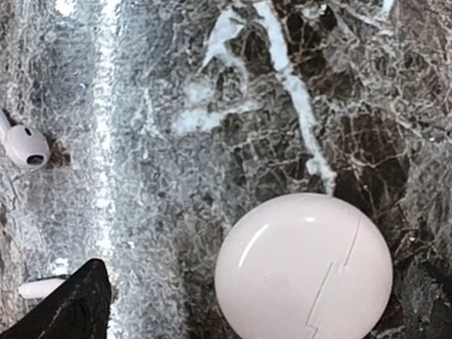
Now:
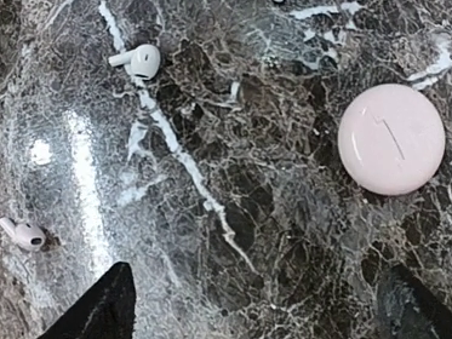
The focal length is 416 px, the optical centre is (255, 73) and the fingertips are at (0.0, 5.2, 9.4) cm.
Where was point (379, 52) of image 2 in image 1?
out of view
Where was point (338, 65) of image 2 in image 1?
out of view
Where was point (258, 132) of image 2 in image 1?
[410, 76]
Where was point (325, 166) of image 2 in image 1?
out of view
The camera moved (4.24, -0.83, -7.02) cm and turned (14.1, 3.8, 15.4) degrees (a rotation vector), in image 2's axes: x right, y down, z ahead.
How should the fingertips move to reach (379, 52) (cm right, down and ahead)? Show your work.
Match in image 1: out of view, so can't triangulate
Depth ~ 20.8 cm
Right of the camera ~ 6.4 cm
Down from the camera ~ -1.1 cm
Offset = (right, down, depth) - fingertips = (6.4, -1.1, 20.8) - (0.0, 5.2, 9.4) = (6.4, -6.3, 11.4) cm
Between the fingers? no
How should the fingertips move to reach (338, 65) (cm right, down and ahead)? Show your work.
Match in image 1: out of view, so can't triangulate
Depth ~ 20.8 cm
Right of the camera = (x - centre x) * depth / focal length = (338 - 255) * 20.8 / 416 = 4.2 cm
Down from the camera = (y - centre y) * depth / focal length = (65 - 73) * 20.8 / 416 = -0.4 cm
Offset = (right, down, depth) - fingertips = (4.2, -0.4, 20.8) - (0.0, 5.2, 9.4) = (4.2, -5.6, 11.4) cm
Between the fingers? no
